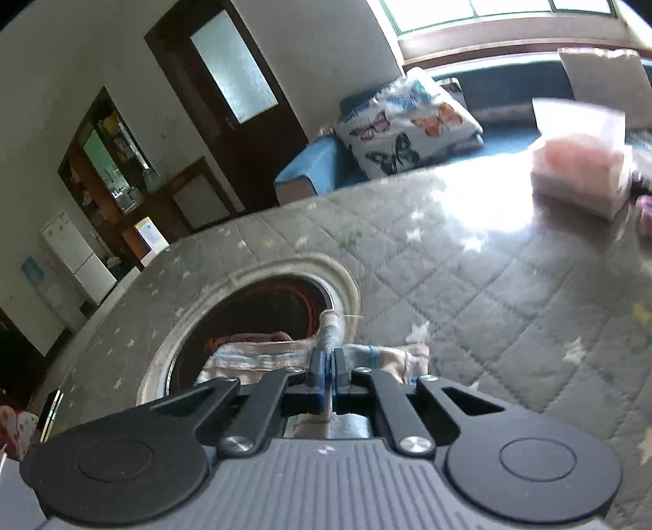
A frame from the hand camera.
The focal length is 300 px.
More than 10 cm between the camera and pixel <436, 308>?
Yes
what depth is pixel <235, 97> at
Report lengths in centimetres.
215.8
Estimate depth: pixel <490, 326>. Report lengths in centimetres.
20.3
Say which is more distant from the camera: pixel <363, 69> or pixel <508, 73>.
pixel <363, 69>
